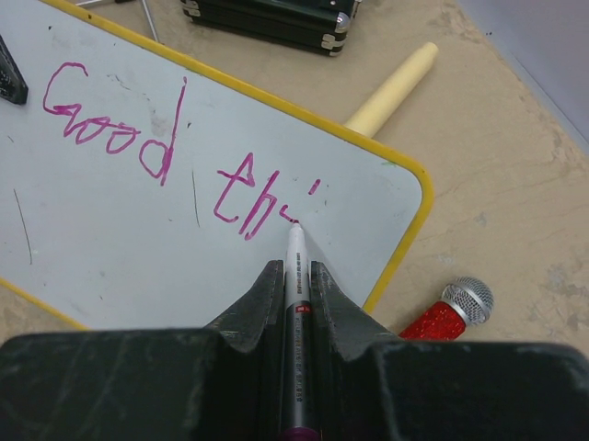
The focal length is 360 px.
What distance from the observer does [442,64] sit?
480 mm

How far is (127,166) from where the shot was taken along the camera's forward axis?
0.217 metres

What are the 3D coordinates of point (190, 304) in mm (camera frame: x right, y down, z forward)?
(-71, 51, 232)

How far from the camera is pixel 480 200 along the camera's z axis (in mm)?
438

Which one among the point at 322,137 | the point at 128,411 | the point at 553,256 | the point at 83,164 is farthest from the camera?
the point at 553,256

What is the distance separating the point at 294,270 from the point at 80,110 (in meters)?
0.174

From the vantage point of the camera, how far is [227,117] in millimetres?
194

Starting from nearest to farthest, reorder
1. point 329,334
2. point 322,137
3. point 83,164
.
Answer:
point 329,334, point 322,137, point 83,164

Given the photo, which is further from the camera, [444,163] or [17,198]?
[444,163]

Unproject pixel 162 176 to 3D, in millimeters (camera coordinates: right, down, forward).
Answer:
(-82, -29, 213)

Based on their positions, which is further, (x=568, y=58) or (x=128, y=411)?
(x=568, y=58)

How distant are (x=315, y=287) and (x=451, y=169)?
38.9cm

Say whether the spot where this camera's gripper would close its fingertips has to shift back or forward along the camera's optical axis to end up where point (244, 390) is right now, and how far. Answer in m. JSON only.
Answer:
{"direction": "back", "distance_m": 0.105}

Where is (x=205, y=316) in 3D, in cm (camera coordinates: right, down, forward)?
(-6.2, 5.8, 23.2)

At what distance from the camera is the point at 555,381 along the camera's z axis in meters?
0.031

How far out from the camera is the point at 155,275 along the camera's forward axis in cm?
23.3

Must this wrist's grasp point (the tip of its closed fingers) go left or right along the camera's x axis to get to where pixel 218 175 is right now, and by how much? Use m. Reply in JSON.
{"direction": "left", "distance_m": 0.046}

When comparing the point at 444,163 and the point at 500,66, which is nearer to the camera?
the point at 444,163

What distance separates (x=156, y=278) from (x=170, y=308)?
21 mm

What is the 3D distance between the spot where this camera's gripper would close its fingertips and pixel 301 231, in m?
0.044

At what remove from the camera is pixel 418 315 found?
0.397 m

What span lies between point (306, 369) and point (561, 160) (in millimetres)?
514

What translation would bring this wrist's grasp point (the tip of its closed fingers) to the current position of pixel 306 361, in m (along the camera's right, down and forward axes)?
(0.002, 0.018, -0.055)

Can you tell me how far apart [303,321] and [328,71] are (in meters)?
0.421

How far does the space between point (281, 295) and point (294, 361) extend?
20mm

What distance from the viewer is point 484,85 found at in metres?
0.478

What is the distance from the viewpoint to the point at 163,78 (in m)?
0.197
